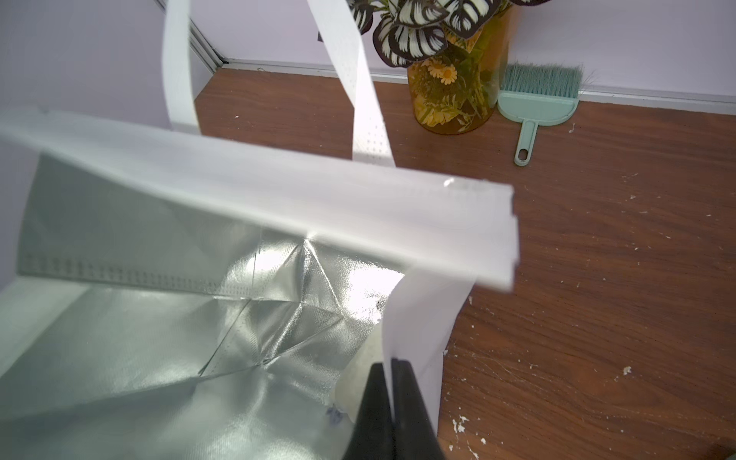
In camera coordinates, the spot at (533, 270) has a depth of 32.8 cm.
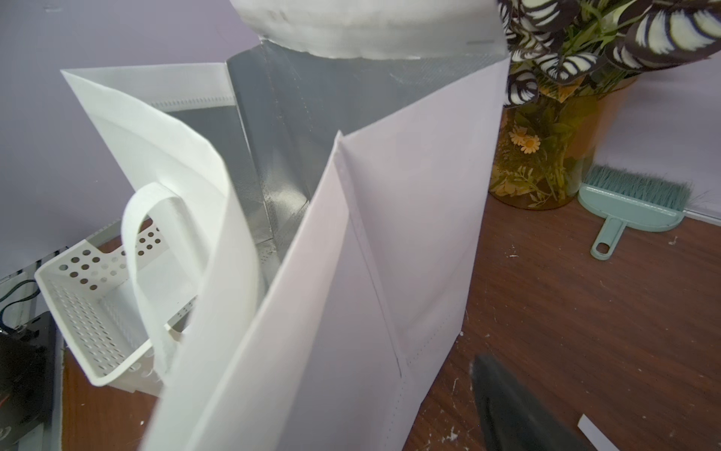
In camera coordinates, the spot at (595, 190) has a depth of 39.2 cm.
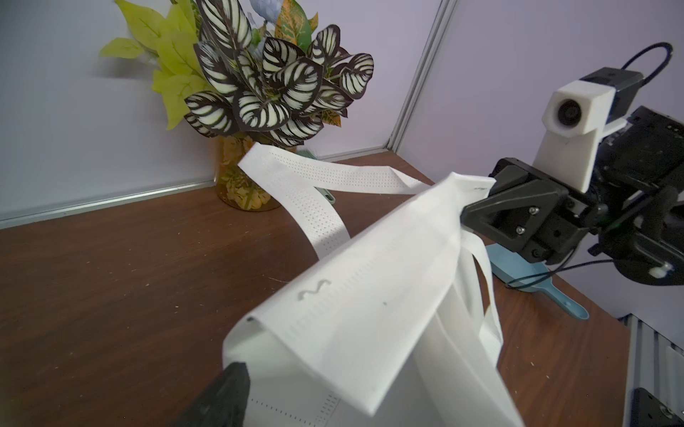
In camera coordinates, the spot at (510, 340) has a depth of 40.2 cm.
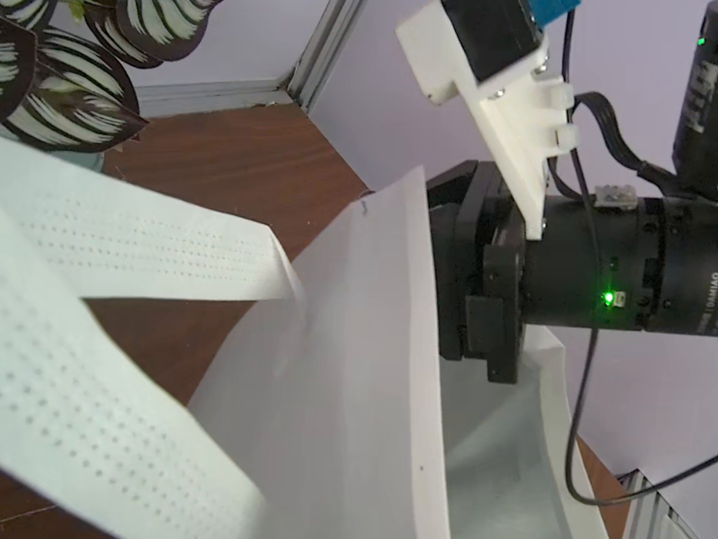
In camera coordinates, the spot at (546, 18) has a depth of 18.5 cm.
